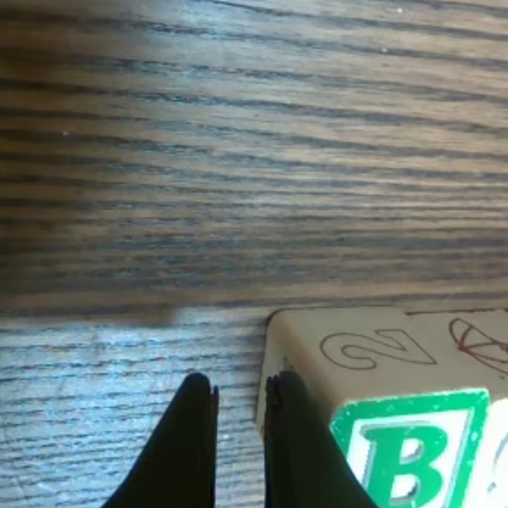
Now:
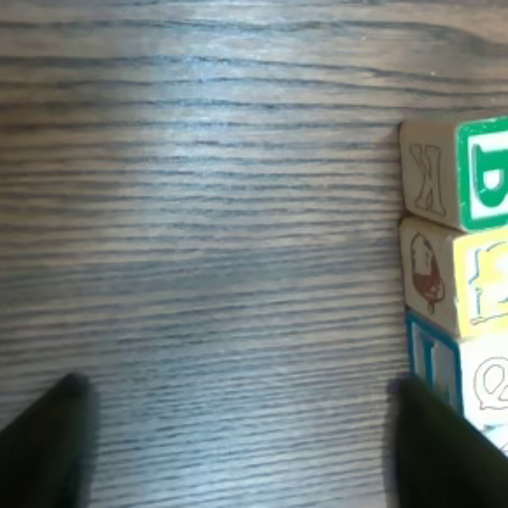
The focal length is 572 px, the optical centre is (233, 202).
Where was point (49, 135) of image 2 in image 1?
out of view
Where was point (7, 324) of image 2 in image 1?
out of view
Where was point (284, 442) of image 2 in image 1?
out of view
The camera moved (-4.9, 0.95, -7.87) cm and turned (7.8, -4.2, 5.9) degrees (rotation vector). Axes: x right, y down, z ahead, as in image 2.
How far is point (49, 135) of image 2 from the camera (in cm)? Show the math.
In image 1: out of view, so can't triangulate
Depth: about 15.5 cm
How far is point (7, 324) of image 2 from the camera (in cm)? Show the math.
In image 1: out of view, so can't triangulate
Depth: about 16.0 cm
